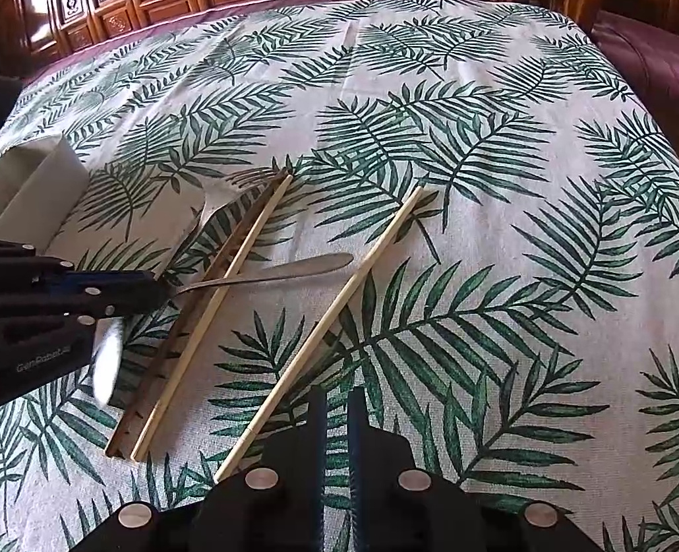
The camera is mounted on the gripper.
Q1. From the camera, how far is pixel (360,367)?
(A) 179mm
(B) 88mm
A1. A

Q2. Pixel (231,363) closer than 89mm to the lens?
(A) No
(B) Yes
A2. A

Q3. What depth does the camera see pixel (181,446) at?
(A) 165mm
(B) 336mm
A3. A

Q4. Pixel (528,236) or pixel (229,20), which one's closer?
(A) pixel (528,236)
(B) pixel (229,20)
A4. A

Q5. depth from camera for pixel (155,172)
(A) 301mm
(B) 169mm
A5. A

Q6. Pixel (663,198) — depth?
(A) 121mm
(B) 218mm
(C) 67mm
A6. B

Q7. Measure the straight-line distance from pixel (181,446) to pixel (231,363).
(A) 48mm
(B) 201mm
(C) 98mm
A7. A

